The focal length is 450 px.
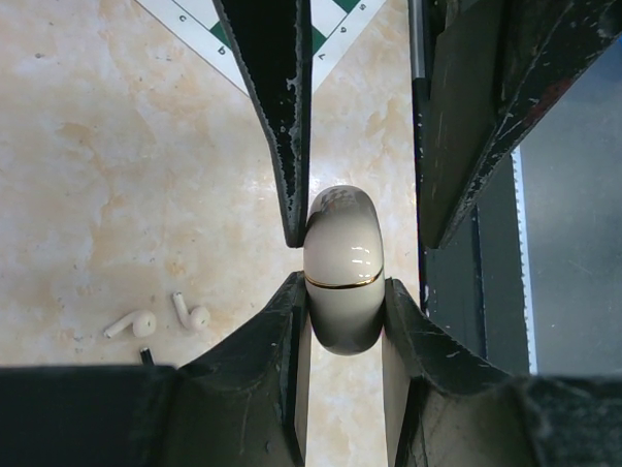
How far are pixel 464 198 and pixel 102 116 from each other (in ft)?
0.96

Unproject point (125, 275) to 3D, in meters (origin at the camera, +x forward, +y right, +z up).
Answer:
(0.314, -0.126, -0.029)

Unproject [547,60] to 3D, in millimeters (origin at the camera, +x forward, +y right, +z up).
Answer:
(83, 46, 34)

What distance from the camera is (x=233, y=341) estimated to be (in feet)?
0.30

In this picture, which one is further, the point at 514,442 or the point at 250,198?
the point at 250,198

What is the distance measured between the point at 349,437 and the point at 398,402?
0.966 feet

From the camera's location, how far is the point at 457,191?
0.11m

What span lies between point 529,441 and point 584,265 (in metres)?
0.53

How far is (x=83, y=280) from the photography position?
305 mm

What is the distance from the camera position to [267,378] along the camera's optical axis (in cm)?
7.1

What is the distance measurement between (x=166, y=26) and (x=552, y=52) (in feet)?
1.10

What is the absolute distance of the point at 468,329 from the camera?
1.328 ft

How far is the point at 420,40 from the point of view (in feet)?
1.44

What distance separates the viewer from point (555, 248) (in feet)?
1.51

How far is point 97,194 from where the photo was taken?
1.036ft

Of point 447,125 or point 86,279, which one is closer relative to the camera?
point 447,125

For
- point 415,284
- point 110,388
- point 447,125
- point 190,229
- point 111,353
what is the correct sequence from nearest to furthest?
point 110,388, point 447,125, point 111,353, point 190,229, point 415,284
